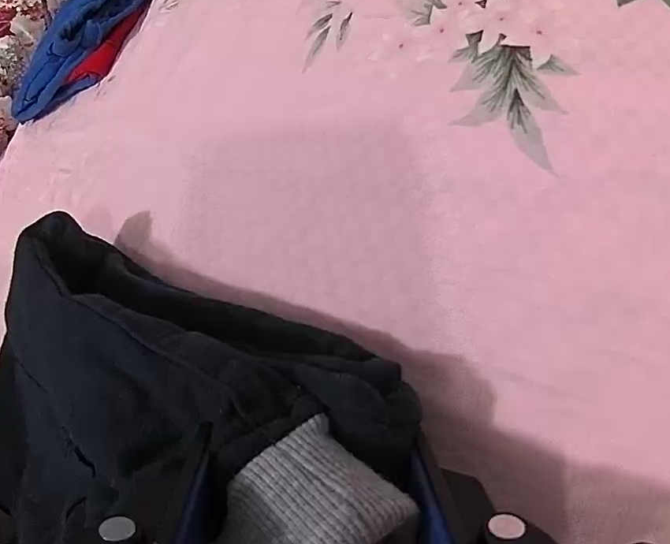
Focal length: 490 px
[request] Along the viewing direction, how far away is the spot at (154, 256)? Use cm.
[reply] Around 22.5 cm
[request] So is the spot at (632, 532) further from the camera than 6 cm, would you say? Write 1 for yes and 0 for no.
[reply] 1
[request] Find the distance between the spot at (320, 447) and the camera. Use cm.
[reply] Around 9.9 cm
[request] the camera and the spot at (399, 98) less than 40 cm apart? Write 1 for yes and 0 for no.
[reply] 1
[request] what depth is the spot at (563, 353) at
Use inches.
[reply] Around 4.4 in
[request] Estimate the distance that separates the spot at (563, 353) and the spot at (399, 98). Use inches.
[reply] Around 4.4 in
